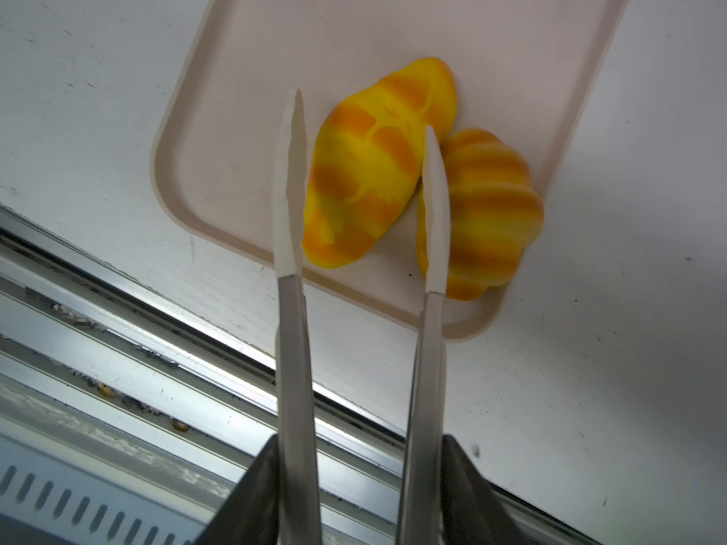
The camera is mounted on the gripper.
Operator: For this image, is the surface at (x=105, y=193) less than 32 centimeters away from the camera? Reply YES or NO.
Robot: YES
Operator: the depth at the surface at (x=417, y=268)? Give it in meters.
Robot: Roughly 0.203 meters
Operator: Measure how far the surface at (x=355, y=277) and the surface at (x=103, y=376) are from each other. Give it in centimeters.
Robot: Roughly 16.3 centimeters
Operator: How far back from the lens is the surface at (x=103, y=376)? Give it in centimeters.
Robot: Roughly 18.6 centimeters
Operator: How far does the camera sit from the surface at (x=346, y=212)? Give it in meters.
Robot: Roughly 0.158 meters
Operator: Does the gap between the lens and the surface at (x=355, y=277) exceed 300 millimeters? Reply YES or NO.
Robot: NO
